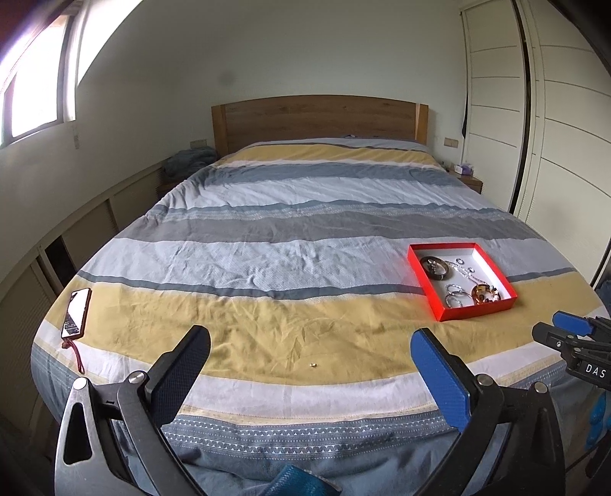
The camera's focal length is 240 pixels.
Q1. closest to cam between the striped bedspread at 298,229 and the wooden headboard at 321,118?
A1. The striped bedspread.

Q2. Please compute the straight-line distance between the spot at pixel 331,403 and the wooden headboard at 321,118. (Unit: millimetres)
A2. 1937 mm.

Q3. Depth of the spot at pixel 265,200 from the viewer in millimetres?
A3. 846 mm.

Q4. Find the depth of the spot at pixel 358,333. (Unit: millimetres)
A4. 354 mm.

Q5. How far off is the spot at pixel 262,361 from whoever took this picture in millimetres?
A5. 319 mm.

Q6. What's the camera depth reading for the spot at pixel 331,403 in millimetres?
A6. 261 mm.

